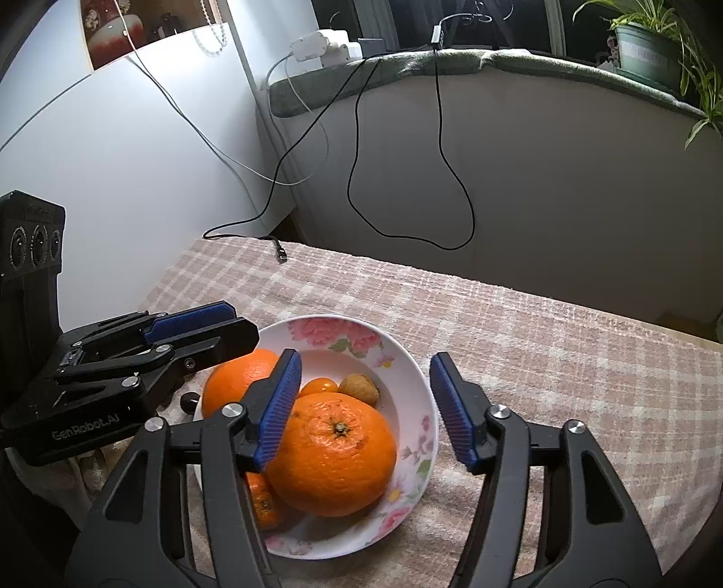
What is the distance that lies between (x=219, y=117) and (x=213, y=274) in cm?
33.5

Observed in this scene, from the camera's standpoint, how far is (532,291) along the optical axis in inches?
21.15

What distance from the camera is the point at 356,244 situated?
2.264 feet

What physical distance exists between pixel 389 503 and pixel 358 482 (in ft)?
0.115

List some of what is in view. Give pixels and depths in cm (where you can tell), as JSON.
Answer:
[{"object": "small tangerine", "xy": [319, 387]}, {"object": "brown kiwi", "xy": [359, 389], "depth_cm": 17.3}, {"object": "checked cloth", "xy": [565, 362], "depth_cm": 17.0}, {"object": "floral white bowl", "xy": [362, 333], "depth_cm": 20.0}]

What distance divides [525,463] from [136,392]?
120mm

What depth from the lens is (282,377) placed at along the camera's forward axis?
0.098m

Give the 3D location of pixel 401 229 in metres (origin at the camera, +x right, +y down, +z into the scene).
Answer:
(0.084, -0.121, 0.588)

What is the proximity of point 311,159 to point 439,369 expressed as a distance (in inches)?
21.83

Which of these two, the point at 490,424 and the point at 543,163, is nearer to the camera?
the point at 490,424

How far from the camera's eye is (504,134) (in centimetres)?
34.1

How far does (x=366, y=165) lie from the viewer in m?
0.501

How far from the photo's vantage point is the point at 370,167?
1.643 feet

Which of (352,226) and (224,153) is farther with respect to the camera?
(352,226)

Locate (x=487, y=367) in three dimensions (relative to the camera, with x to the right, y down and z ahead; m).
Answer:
(0.094, 0.061, 0.188)

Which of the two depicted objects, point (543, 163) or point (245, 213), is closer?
point (543, 163)

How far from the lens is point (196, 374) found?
245mm

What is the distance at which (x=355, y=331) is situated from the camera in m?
0.202
